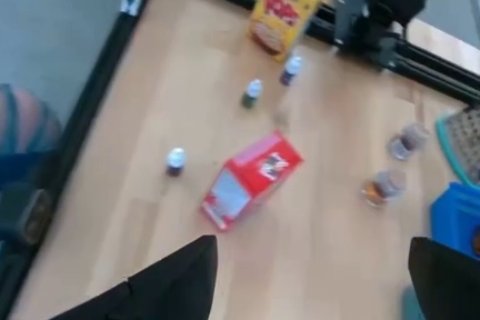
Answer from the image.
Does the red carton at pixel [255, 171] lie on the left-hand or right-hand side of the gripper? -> Left.
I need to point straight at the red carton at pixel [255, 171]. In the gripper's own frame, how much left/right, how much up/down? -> Left: 3.8 cm, down: 4.4 cm.
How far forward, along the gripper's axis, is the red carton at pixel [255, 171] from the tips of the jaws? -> 22.1 cm.
